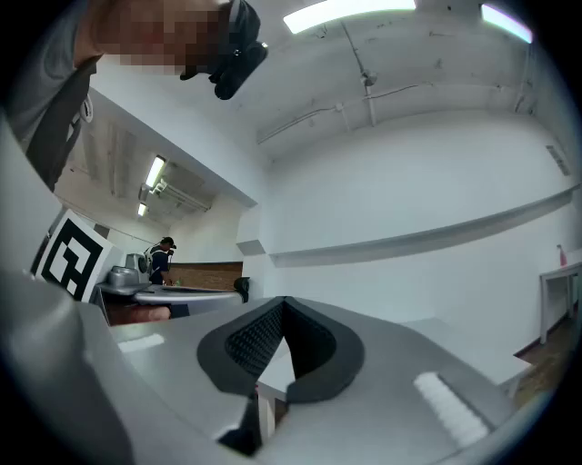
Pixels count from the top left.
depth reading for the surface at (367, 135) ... 5 ft
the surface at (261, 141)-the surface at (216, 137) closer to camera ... The surface at (216, 137)
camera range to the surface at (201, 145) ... 4 ft
